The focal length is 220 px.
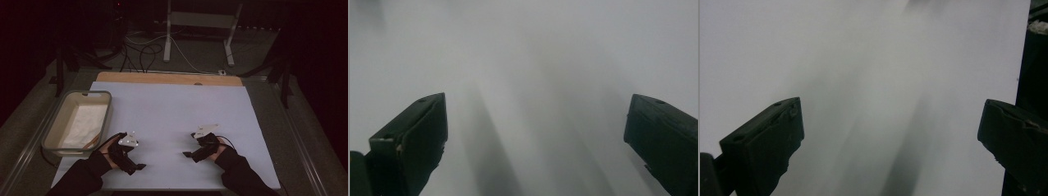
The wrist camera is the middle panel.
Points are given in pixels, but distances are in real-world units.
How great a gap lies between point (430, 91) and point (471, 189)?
0.226 feet

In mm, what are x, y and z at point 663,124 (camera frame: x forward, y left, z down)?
(75, -47, 9)

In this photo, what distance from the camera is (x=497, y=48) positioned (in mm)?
158

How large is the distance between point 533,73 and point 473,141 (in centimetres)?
6.0

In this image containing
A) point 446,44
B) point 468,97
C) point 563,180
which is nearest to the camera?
point 563,180

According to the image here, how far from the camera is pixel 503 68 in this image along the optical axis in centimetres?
15.0

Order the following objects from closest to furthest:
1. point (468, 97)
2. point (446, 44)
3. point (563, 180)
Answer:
point (563, 180), point (468, 97), point (446, 44)

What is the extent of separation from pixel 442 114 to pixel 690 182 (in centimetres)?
8.6

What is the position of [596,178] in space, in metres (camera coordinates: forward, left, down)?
(0.118, -0.039, 0.043)

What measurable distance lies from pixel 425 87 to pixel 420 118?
8.1 centimetres

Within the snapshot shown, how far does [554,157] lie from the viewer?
0.403 ft

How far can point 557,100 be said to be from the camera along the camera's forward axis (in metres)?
0.138

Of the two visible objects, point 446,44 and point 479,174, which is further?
point 446,44

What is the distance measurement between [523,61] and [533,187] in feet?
0.272

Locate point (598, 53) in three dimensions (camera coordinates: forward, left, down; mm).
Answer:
(155, -53, -32)

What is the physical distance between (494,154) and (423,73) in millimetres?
77

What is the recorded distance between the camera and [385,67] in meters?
0.151

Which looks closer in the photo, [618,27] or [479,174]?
[479,174]

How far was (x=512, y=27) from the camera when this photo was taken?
6.58 inches

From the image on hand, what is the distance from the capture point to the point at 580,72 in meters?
0.147

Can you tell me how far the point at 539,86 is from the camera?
0.143 m

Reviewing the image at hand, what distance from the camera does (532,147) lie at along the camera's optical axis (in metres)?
0.125
